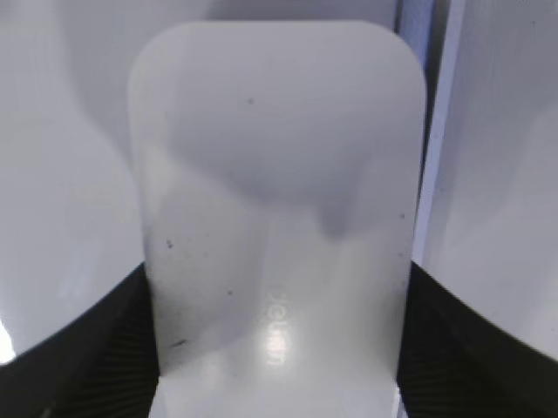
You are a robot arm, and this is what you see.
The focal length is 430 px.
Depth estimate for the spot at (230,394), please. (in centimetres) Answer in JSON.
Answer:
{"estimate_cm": 10.9}
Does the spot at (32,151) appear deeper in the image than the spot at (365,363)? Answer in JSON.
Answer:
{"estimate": true}
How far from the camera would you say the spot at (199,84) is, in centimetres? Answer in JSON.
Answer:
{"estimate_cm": 8.6}
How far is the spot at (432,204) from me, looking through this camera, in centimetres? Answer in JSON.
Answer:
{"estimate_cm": 15.8}
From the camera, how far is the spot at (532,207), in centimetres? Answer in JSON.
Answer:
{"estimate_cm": 16.6}
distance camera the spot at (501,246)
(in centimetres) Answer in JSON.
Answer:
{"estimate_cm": 17.3}
